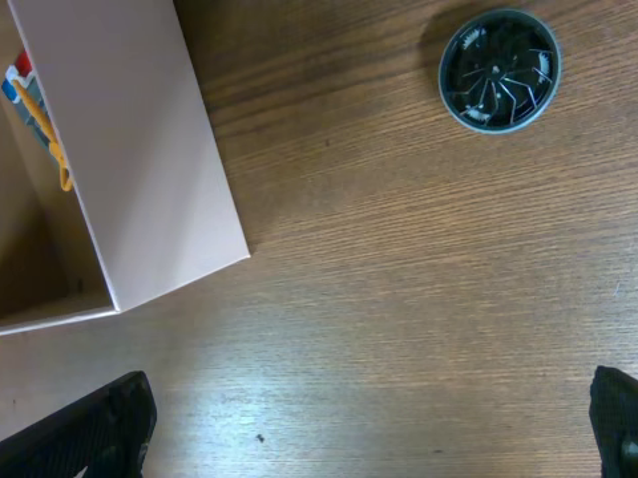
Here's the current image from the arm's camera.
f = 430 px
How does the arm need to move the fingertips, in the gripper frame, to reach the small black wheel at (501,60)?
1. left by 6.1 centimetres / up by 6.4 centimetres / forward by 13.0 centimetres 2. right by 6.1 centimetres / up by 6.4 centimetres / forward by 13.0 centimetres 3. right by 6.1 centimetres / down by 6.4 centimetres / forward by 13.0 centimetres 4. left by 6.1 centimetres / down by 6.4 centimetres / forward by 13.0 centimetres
2. right by 6.1 centimetres / up by 6.4 centimetres / forward by 13.0 centimetres
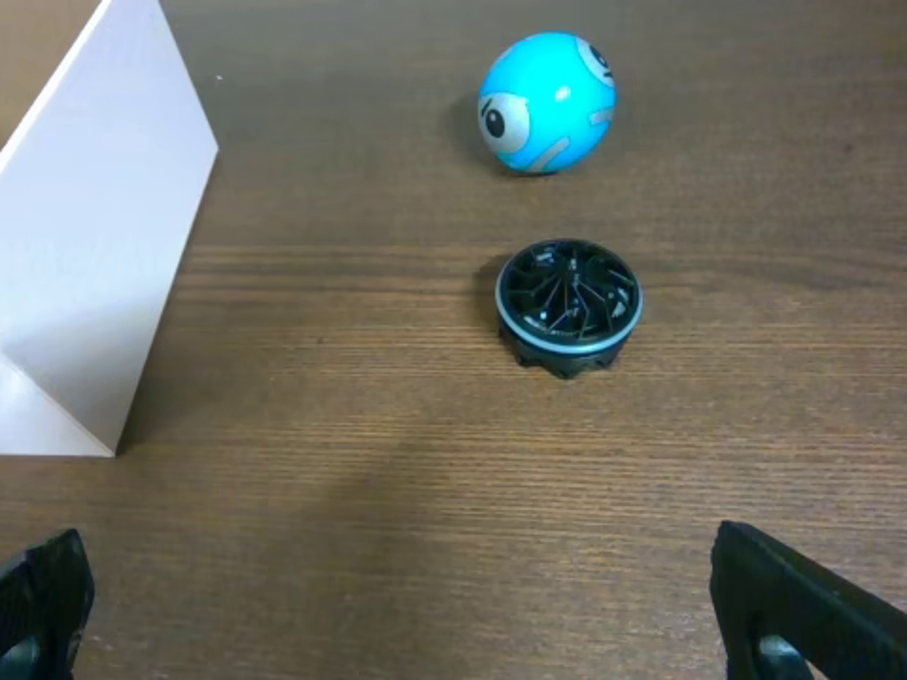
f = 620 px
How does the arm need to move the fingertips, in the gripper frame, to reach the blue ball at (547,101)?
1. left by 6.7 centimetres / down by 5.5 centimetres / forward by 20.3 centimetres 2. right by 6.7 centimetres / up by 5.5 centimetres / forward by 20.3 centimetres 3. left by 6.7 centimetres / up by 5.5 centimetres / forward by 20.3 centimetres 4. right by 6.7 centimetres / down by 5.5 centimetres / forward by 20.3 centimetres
2. right by 6.7 centimetres / up by 5.5 centimetres / forward by 20.3 centimetres
